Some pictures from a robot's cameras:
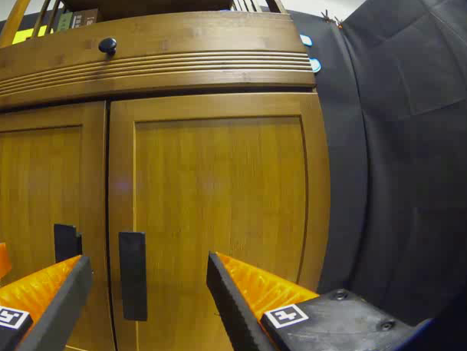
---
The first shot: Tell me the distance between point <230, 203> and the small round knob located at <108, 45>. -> 283mm
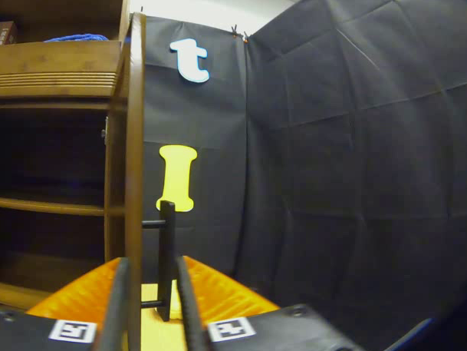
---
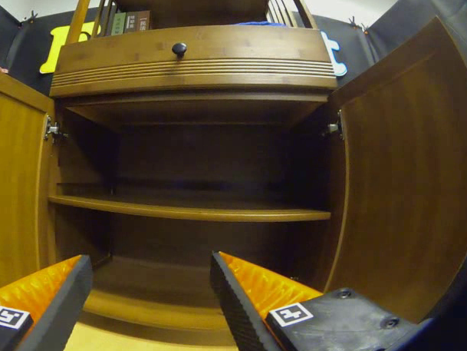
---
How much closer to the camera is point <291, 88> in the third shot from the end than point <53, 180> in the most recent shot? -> 98mm
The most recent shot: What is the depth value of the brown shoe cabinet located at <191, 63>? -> 390mm
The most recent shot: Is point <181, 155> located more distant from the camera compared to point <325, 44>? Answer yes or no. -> yes
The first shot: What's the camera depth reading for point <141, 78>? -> 276mm
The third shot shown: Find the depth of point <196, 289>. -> 630mm
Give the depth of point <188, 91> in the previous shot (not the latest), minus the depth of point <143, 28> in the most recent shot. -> 448mm
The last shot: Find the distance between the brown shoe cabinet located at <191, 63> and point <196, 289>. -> 636mm
